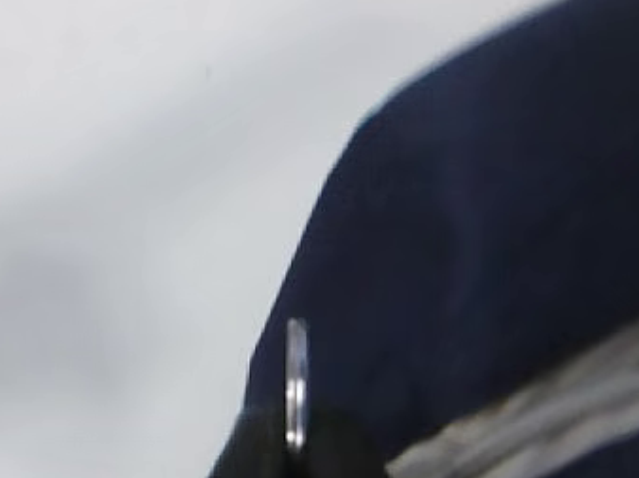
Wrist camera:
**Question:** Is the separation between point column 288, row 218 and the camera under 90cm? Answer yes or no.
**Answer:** Yes

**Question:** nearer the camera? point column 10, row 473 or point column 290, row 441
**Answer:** point column 290, row 441

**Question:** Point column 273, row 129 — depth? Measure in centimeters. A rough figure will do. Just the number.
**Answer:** 47

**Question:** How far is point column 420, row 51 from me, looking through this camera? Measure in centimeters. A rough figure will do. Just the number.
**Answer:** 52

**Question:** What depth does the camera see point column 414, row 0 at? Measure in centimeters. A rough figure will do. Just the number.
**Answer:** 55

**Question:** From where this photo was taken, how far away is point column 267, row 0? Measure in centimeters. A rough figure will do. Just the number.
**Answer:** 54

